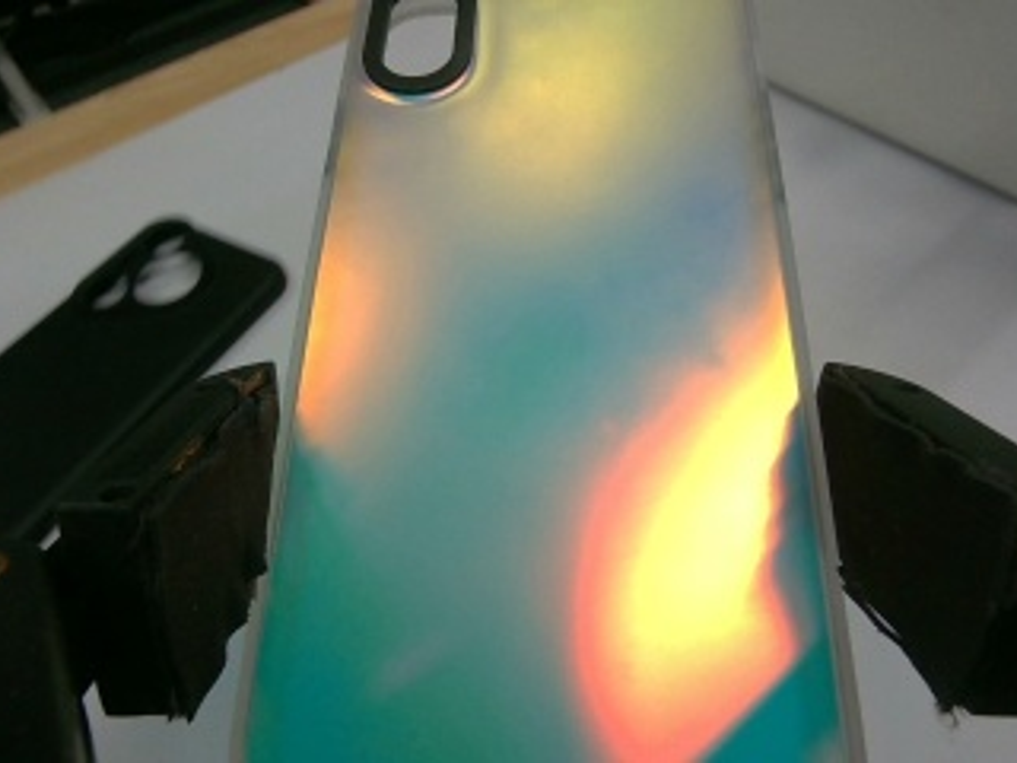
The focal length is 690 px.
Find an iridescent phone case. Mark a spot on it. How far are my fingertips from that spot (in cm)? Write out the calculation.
Where the fingertips would meet: at (538, 428), depth ~ 11.4 cm
Iridescent phone case: at (554, 430), depth ~ 9.1 cm
Forward = object depth - fingertip depth = 9.1 - 11.4 = -2.3 cm
Right of the fingertips ~ 0.0 cm
Down from the fingertips ~ -0.1 cm
Total distance = sqrt(forward**2 + right**2 + down**2) = sqrt((-2.3)**2 + 0.0**2 + (-0.1)**2) = 2.3 cm
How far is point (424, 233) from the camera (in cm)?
9.9
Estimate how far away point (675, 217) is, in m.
0.099
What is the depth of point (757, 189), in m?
0.100
